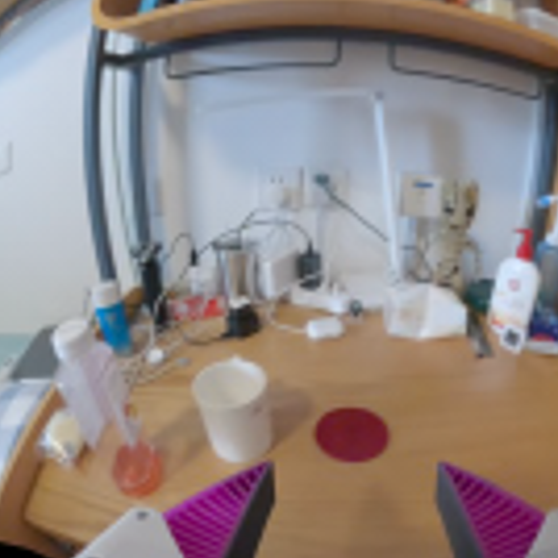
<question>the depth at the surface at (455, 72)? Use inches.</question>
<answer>about 22.5 in</answer>
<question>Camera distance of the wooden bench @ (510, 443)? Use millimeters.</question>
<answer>about 331 mm</answer>
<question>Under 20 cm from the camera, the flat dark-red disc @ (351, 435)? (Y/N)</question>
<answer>N</answer>
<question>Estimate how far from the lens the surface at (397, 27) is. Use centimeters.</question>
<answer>about 43.2 cm</answer>
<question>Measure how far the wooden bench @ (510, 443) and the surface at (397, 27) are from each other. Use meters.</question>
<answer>about 0.602 m</answer>
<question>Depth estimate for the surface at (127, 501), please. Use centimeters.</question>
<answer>about 30.8 cm</answer>
